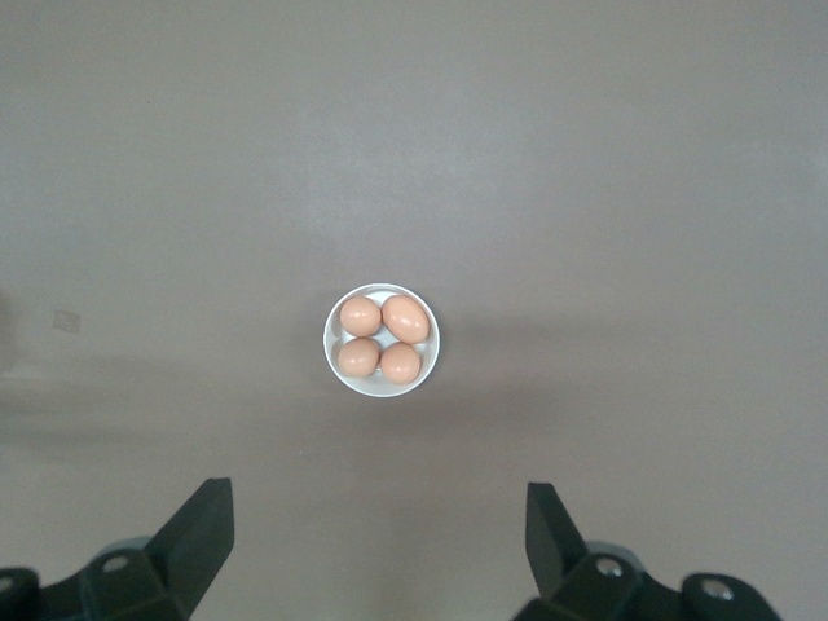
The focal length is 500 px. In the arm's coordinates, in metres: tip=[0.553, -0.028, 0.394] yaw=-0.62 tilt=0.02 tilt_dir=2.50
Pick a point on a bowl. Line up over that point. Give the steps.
Bowl: pixel (375, 384)
Where the gripper would land: (410, 331)
Gap right in the picture ≈ -0.038 m
Gap up in the picture ≈ -0.058 m
Picture right, in the arm's axes = (cos(yaw), sin(yaw)) = (cos(-0.62), sin(-0.62)) = (0.814, -0.581)
Picture up, in the arm's axes = (-sin(yaw), cos(yaw)) = (0.581, 0.814)
Move = gap right * picture right + gap up * picture up = -0.038 * (0.814, -0.581) + (-0.058) * (0.581, 0.814) = (-0.065, -0.025) m
Goal = tip + move = (0.553, -0.028) + (-0.065, -0.025) = (0.488, -0.053) m
Length of the move = sqrt((-0.065)^2 + (-0.025)^2) = 0.070 m
Lined up before moving (within 0.02 m)? 0.070 >= 0.02, so no
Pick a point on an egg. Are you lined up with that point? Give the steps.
Egg: pixel (404, 316)
Where the gripper would land: (410, 331)
Gap right in the picture ≈ -0.007 m
Gap up in the picture ≈ 0.016 m
Picture right, in the arm's axes = (cos(yaw), sin(yaw)) = (cos(-0.62), sin(-0.62)) = (0.814, -0.581)
Picture up, in the arm's axes = (-sin(yaw), cos(yaw)) = (0.581, 0.814)
Move = gap right * picture right + gap up * picture up = -0.007 * (0.814, -0.581) + 0.016 * (0.581, 0.814) = (0.004, 0.017) m
Goal = tip + move = (0.553, -0.028) + (0.004, 0.017) = (0.557, -0.011) m
Length of the move = sqrt(0.004^2 + 0.017^2) = 0.017 m
Lined up (within 0.02 m)? 0.017 < 0.02, so yes
